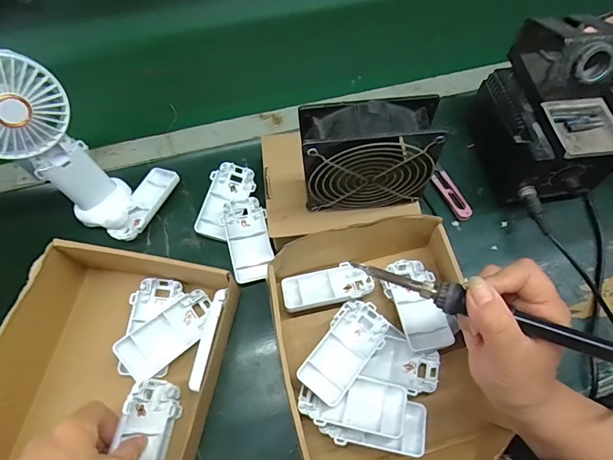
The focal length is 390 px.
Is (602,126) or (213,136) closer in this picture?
(602,126)

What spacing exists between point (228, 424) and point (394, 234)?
0.816ft

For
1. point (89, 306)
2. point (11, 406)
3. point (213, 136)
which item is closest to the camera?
point (11, 406)

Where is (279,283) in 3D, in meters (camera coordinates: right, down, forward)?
(-0.029, 0.058, 0.425)

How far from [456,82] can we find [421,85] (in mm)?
50

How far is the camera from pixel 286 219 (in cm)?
41.4

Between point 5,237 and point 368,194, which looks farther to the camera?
point 5,237

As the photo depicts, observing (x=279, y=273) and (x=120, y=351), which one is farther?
(x=279, y=273)

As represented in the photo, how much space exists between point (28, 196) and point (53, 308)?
0.171 m

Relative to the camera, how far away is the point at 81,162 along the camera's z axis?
41.5cm

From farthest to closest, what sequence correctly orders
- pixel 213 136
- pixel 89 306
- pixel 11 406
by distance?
1. pixel 213 136
2. pixel 89 306
3. pixel 11 406

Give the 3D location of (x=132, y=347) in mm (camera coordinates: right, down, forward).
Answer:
(-160, 109, 372)

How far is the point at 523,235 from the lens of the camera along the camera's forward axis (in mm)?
452

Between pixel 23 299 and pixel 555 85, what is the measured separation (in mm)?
553

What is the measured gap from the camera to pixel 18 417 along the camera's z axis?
1.207 feet

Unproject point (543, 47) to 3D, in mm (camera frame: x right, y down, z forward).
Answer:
(289, -222, 462)

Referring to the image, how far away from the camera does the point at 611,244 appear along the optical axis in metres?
0.445

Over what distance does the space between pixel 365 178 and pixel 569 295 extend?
0.921 ft

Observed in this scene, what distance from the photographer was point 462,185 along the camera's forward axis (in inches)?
19.47

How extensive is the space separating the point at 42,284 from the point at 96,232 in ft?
0.290

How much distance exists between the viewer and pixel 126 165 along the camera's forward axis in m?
0.493

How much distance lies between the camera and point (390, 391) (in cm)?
35.4

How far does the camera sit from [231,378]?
0.392 meters
